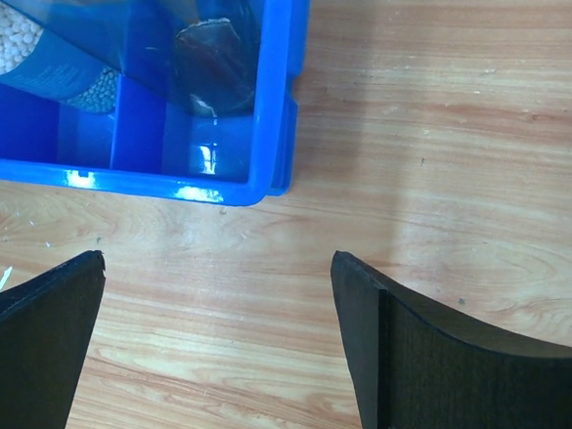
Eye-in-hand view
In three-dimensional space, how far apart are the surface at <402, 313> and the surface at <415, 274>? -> 6.5 inches.
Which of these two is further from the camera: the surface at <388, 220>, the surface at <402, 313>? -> The surface at <388, 220>.
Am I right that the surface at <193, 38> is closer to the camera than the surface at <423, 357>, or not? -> No.
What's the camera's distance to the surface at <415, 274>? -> 9.9 inches.
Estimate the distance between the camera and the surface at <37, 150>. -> 10.2 inches.
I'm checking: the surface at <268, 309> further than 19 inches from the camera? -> No.
